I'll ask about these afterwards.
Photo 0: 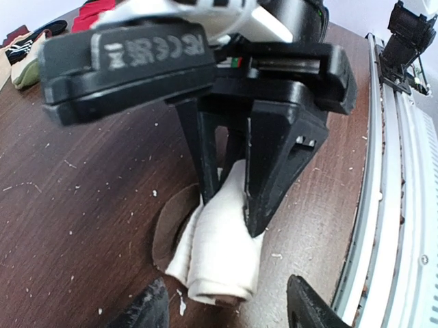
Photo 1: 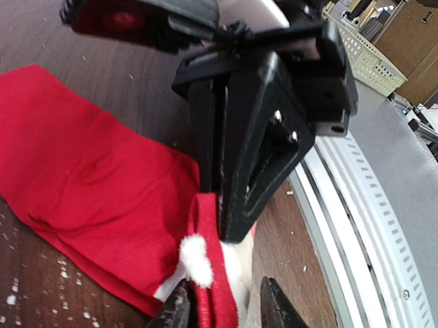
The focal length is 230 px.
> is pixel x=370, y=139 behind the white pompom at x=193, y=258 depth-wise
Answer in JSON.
{"value": true}
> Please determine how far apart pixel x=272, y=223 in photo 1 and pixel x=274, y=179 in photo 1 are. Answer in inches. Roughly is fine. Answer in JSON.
{"value_in": 2}
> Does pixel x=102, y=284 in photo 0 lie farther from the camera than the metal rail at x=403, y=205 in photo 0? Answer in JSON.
{"value": false}
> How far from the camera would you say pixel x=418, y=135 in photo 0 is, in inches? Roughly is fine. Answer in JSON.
{"value_in": 10}
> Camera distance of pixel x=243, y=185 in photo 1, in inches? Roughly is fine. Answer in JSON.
{"value_in": 4}
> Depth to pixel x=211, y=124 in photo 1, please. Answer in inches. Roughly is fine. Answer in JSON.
{"value_in": 4}
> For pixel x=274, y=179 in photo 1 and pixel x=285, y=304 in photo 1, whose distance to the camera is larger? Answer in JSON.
{"value": "pixel x=274, y=179 in photo 1"}
